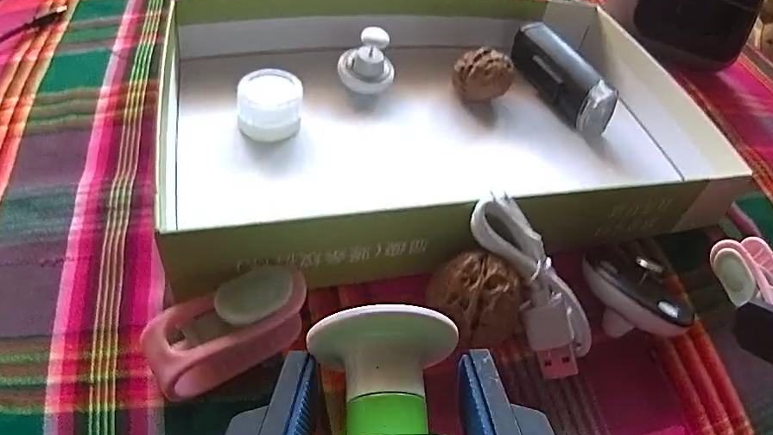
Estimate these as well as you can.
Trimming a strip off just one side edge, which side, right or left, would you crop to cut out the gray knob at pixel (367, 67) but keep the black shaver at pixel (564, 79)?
left
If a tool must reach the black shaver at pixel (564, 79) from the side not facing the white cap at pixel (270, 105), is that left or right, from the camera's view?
right
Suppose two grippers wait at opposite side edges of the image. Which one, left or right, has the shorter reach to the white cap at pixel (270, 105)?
left
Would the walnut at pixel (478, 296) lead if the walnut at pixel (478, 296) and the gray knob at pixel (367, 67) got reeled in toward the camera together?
yes
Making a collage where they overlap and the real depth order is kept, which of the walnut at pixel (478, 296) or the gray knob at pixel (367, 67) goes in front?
the walnut
